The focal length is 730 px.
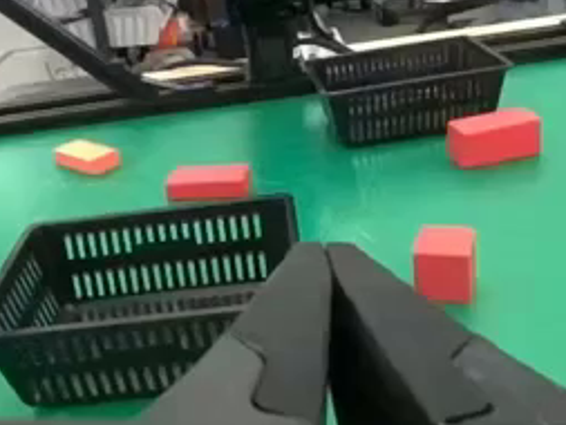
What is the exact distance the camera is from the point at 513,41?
0.765 metres

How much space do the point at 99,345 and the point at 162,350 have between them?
2.9 cm

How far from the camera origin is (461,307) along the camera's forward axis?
389 mm

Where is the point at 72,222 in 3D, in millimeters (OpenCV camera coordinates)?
(-118, 5, 406)

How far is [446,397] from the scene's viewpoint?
6.4cm

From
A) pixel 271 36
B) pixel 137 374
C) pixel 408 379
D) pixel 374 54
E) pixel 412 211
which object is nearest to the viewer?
pixel 408 379

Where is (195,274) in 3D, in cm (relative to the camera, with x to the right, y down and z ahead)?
(-5.0, 3.4, 42.0)

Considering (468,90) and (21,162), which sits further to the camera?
(21,162)

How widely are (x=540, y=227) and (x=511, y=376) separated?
40.8 cm

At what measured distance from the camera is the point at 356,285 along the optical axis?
0.090 meters

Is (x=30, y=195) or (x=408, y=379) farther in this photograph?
(x=30, y=195)

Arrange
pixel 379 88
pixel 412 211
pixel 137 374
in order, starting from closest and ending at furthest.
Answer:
pixel 137 374, pixel 412 211, pixel 379 88

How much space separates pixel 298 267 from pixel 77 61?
66.7 cm

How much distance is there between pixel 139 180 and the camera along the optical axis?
1.935 ft

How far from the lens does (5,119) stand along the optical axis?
0.750 m

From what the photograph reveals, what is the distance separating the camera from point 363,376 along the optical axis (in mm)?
83

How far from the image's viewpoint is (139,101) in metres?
0.739

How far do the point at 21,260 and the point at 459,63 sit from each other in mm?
435

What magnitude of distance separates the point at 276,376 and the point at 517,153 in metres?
0.504

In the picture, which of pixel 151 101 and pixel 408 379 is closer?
pixel 408 379

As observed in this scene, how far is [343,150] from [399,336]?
0.525 meters

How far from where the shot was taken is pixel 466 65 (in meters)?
0.649

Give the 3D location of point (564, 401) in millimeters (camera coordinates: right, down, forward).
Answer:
(24, 16, 64)
